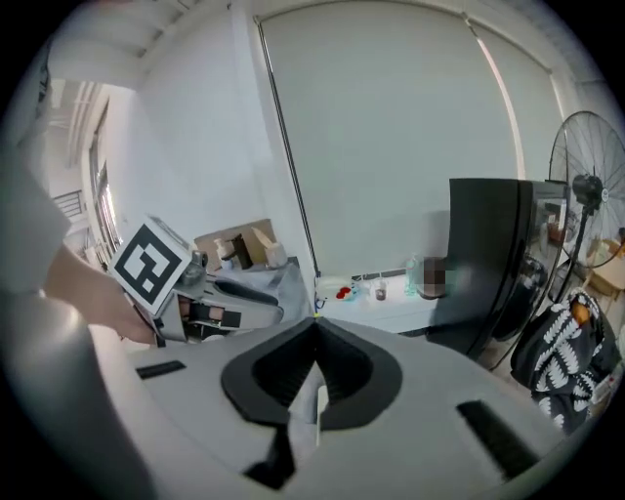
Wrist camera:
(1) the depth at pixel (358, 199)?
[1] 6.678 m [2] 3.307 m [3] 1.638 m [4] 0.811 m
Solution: [4] 0.811 m
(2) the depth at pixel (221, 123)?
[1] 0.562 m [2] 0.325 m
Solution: [1] 0.562 m
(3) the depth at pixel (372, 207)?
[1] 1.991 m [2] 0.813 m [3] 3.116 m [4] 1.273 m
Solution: [2] 0.813 m
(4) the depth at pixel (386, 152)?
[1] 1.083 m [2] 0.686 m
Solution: [2] 0.686 m
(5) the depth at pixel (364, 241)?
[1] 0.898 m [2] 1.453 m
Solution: [1] 0.898 m
